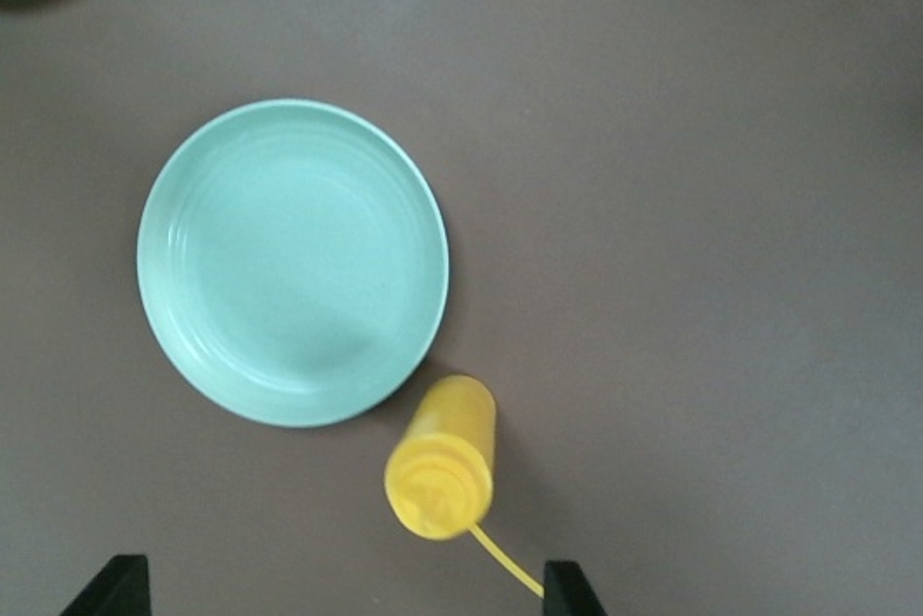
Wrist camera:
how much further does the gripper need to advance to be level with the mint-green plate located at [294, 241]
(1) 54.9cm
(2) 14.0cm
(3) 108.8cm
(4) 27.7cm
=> (4) 27.7cm
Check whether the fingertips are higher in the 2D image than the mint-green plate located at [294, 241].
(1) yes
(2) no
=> (2) no
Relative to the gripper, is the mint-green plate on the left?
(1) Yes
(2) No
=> (1) Yes
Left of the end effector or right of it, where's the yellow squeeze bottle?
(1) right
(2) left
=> (1) right
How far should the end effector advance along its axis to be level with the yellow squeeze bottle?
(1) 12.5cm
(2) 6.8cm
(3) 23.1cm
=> (1) 12.5cm
